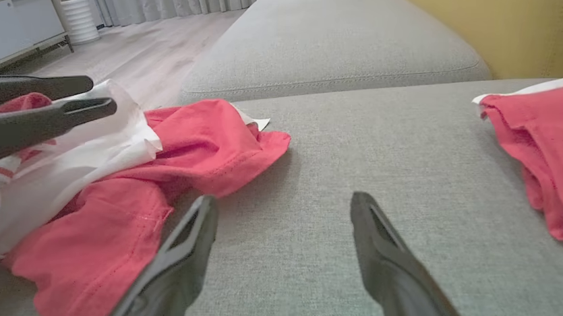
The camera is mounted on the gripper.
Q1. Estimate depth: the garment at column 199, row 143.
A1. It's 23.6cm away.

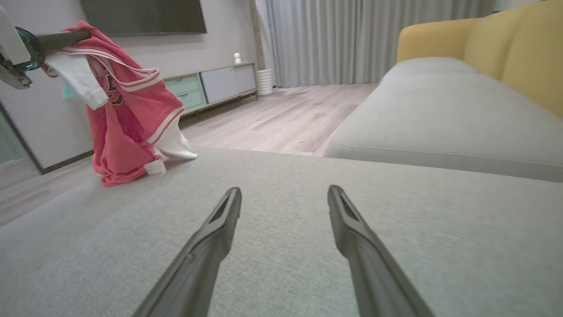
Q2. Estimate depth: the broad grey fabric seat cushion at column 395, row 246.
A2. It's 19.1cm away.

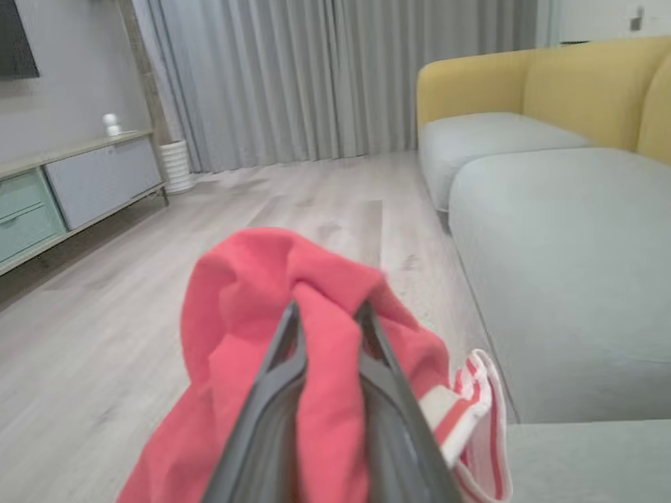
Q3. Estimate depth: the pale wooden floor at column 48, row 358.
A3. It's 121.6cm away.

